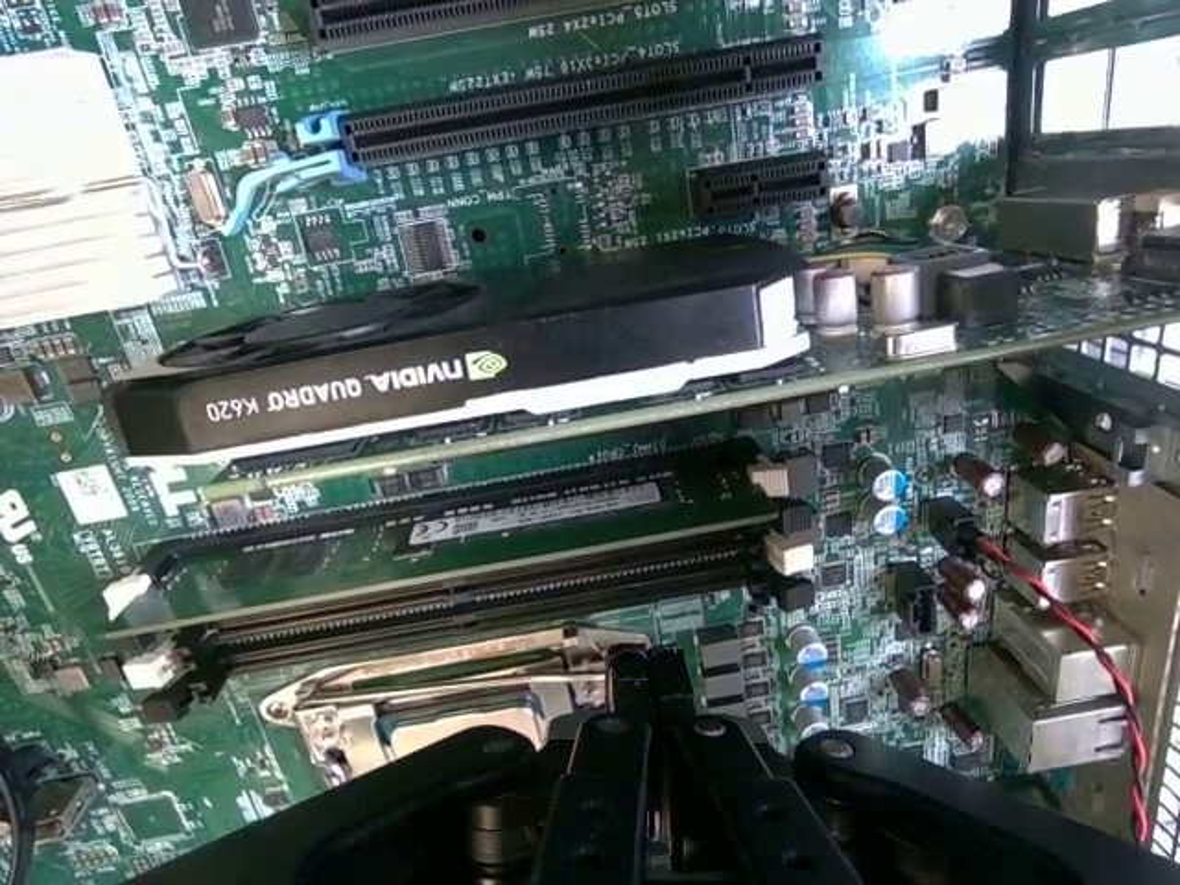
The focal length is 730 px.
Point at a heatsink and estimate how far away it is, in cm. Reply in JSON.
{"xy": [65, 205], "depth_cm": 13.2}
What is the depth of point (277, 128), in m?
0.14
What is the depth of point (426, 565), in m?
0.14
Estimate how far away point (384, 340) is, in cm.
8.7
